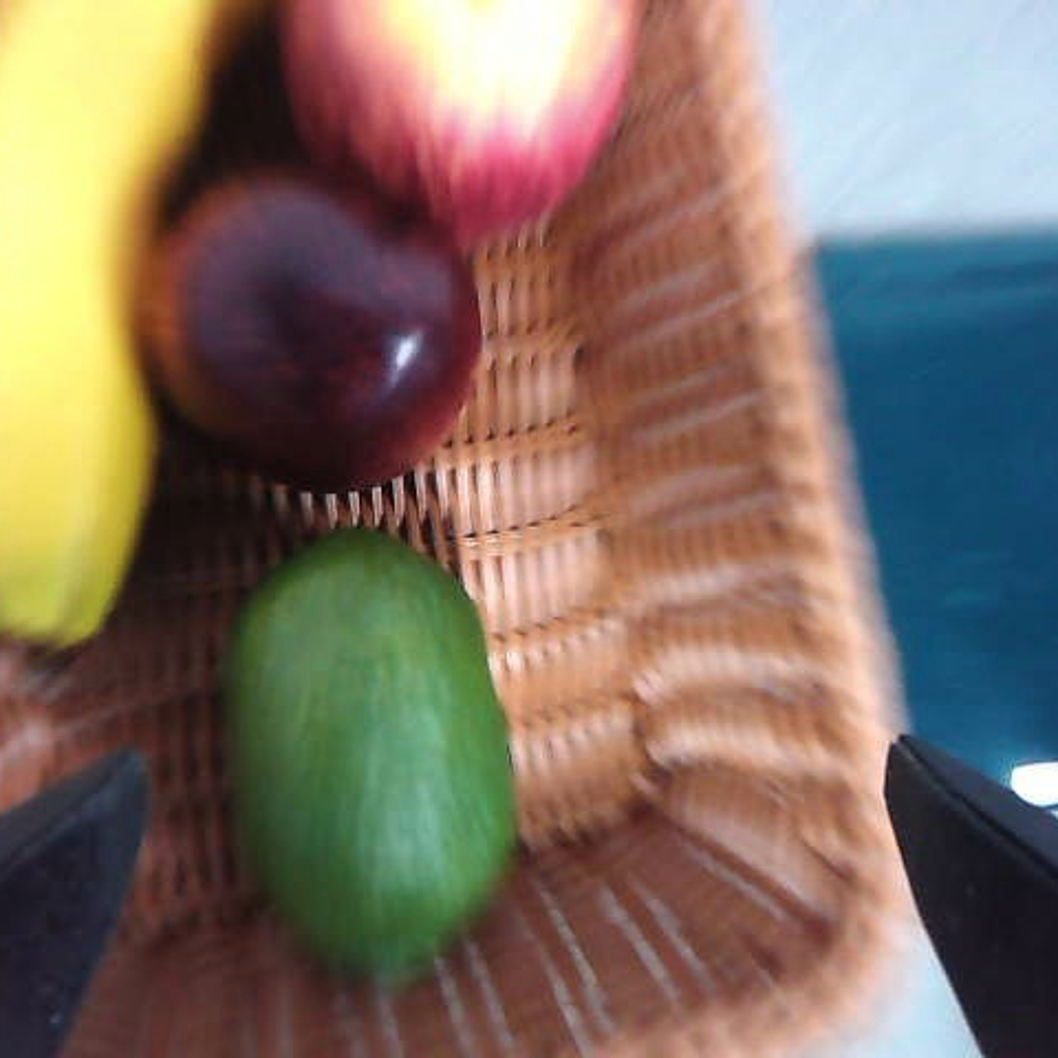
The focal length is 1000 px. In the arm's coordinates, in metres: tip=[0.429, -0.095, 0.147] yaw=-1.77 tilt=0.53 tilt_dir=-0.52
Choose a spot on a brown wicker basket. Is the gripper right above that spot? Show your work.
Brown wicker basket: at (640, 508)
Going straight down, the gripper lands at: (470, 742)
Offset right in the image ≈ 0.048 m
Offset up in the image ≈ 0.052 m
Image right, in the arm's axes = (cos(yaw), sin(yaw)) = (cos(-1.77), sin(-1.77)) = (-0.198, -0.980)
Image up, in the arm's axes = (-sin(yaw), cos(yaw)) = (0.980, -0.198)
Move = offset right · image right + offset up · image up = 0.048 · (-0.198, -0.980) + 0.052 · (0.980, -0.198) = (0.041, -0.057) m
New position = tip + move = (0.429, -0.095) + (0.041, -0.057) = (0.470, -0.152) m
Distance to move = √(0.041² + (-0.057)²) = 0.070 m
Lined up (within 0.02 m)? 0.070 ≥ 0.02, so no
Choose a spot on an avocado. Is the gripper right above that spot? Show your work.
Avocado: at (369, 737)
Going straight down, the gripper lands at: (470, 742)
Offset right in the image ≈ -0.018 m
Offset up in the image ≈ 0.002 m
Image right, in the arm's axes = (cos(yaw), sin(yaw)) = (cos(-1.77), sin(-1.77)) = (-0.198, -0.980)
Image up, in the arm's axes = (-sin(yaw), cos(yaw)) = (0.980, -0.198)
Move = offset right · image right + offset up · image up = -0.018 · (-0.198, -0.980) + 0.002 · (0.980, -0.198) = (0.006, 0.017) m
New position = tip + move = (0.429, -0.095) + (0.006, 0.017) = (0.435, -0.078) m
Distance to move = √(0.006² + 0.017²) = 0.018 m
Lined up (within 0.02 m)? 0.018 < 0.02, so yes
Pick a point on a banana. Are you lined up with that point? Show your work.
Banana: at (76, 100)
Going straight down, the gripper lands at: (470, 742)
Offset right in the image ≈ -0.075 m
Offset up in the image ≈ 0.122 m
Image right, in the arm's axes = (cos(yaw), sin(yaw)) = (cos(-1.77), sin(-1.77)) = (-0.198, -0.980)
Image up, in the arm's axes = (-sin(yaw), cos(yaw)) = (0.980, -0.198)
Move = offset right · image right + offset up · image up = -0.075 · (-0.198, -0.980) + 0.122 · (0.980, -0.198) = (0.134, 0.049) m
New position = tip + move = (0.429, -0.095) + (0.134, 0.049) = (0.563, -0.046) m
Distance to move = √(0.134² + 0.049²) = 0.143 m
Lined up (within 0.02 m)? 0.143 ≥ 0.02, so no
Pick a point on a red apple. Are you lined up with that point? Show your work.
Red apple: at (472, 104)
Going straight down, the gripper lands at: (470, 742)
Offset right in the image ≈ -0.001 m
Offset up in the image ≈ 0.116 m
Image right, in the arm's axes = (cos(yaw), sin(yaw)) = (cos(-1.77), sin(-1.77)) = (-0.198, -0.980)
Image up, in the arm's axes = (-sin(yaw), cos(yaw)) = (0.980, -0.198)
Move = offset right · image right + offset up · image up = -0.001 · (-0.198, -0.980) + 0.116 · (0.980, -0.198) = (0.114, -0.022) m
New position = tip + move = (0.429, -0.095) + (0.114, -0.022) = (0.543, -0.117) m
Distance to move = √(0.114² + (-0.022)²) = 0.116 m
Lined up (within 0.02 m)? 0.116 ≥ 0.02, so no
